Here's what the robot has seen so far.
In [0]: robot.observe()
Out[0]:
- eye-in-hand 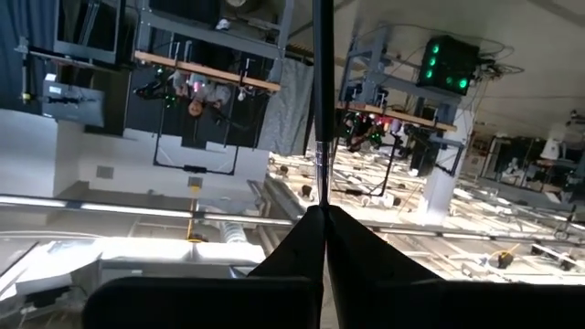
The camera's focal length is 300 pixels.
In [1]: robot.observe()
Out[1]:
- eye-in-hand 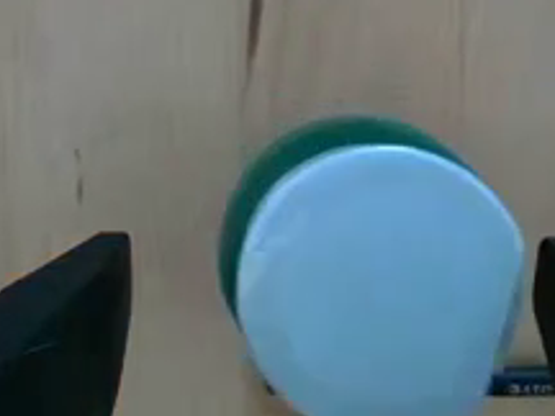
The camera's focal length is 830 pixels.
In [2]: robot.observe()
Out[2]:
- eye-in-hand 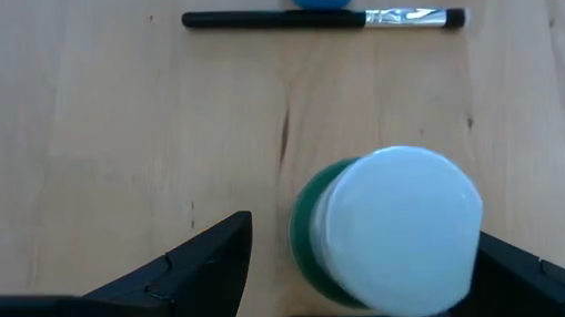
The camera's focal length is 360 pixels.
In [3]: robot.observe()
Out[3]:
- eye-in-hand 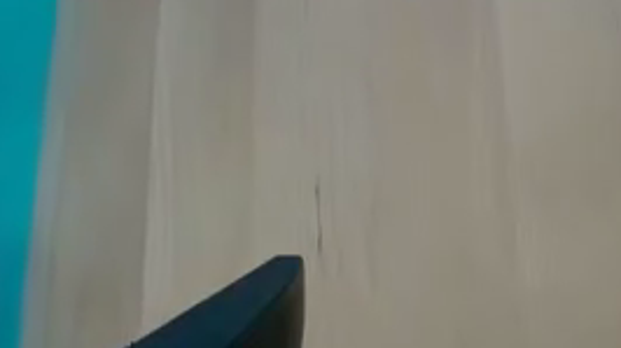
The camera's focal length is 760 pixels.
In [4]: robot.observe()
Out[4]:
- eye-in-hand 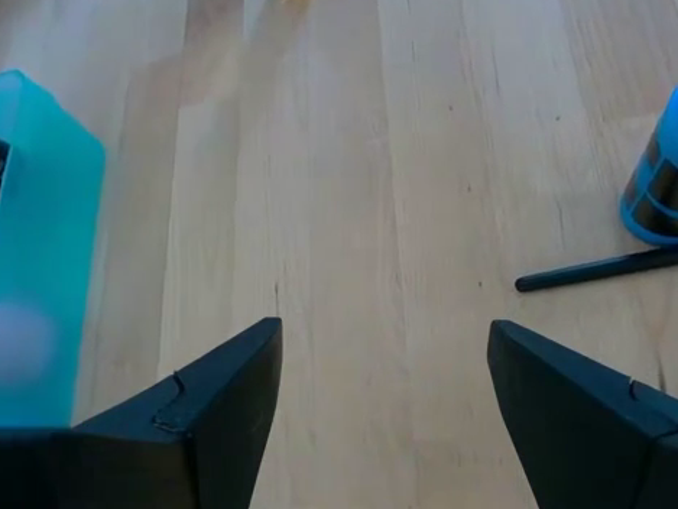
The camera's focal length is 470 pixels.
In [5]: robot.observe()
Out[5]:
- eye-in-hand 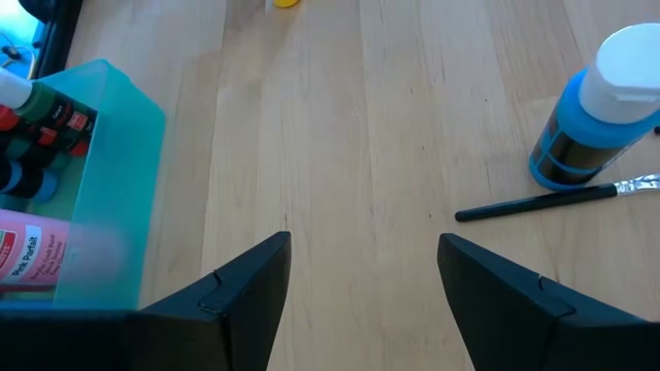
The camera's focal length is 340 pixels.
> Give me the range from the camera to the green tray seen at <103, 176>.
0.25 metres
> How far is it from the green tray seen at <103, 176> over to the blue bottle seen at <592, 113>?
0.30 metres
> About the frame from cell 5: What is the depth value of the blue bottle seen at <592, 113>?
0.13 metres
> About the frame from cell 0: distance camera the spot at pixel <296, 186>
5.68 metres
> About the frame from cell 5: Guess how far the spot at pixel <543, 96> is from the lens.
0.21 metres
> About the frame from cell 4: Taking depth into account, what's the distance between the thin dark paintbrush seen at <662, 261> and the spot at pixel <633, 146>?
0.05 metres
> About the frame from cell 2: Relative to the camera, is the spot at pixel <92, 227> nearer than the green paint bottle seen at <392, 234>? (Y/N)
N
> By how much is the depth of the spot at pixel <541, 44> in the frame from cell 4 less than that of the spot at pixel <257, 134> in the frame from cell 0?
4.84 metres
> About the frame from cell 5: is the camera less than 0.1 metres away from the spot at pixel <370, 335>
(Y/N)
N
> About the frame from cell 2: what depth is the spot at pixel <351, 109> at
0.16 metres
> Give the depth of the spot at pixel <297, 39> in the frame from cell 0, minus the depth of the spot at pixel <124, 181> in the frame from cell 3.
3.67 metres
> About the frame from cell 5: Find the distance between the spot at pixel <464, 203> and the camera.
0.21 metres
